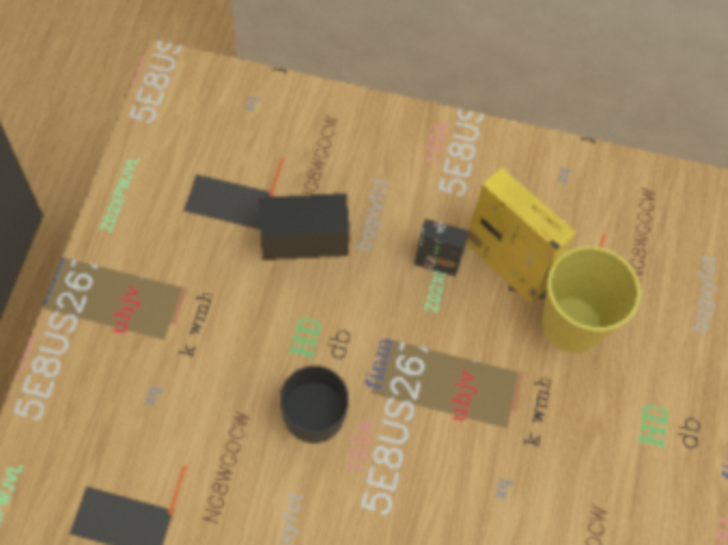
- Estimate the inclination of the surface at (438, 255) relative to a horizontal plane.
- 90 degrees
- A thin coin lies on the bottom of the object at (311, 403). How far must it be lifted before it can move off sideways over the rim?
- 4.5 cm
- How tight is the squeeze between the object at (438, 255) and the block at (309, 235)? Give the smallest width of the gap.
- 6.8 cm
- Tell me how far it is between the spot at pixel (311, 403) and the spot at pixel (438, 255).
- 19.7 cm
